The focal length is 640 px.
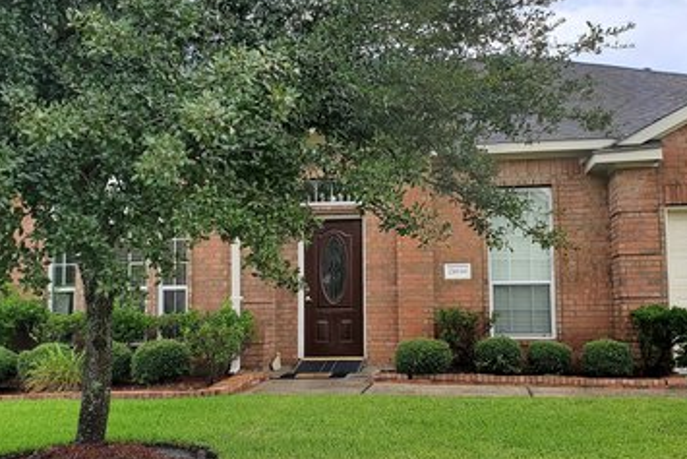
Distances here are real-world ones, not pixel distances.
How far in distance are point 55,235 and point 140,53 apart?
39.2 inches

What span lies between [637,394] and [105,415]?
19.5ft

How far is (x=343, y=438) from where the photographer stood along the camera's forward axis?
5.39 meters

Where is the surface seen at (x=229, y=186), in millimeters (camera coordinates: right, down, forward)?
(-622, -230, 3597)

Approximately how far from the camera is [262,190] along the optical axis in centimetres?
388

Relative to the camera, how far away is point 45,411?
7.29 meters

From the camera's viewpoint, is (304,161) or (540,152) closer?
(304,161)

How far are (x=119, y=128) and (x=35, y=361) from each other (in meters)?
6.93

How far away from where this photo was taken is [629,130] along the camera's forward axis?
939cm

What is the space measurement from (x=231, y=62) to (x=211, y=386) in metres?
6.05

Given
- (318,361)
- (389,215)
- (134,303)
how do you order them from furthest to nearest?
(318,361), (389,215), (134,303)

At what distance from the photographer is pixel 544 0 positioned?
4.70 meters

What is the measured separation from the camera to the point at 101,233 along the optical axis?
335 centimetres

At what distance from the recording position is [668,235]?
8.97 meters

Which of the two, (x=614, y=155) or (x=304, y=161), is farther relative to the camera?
(x=614, y=155)

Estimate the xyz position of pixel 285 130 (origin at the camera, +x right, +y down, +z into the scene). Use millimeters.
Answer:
(-348, -600, 4000)

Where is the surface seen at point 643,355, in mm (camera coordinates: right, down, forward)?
(4050, 1696, 8330)

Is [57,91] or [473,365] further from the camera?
[473,365]

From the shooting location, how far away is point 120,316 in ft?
30.9

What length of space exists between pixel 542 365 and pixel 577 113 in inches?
186

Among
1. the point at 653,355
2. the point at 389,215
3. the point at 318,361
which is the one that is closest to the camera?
the point at 389,215

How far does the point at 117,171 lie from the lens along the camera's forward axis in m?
3.29

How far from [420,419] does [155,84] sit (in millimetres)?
4164
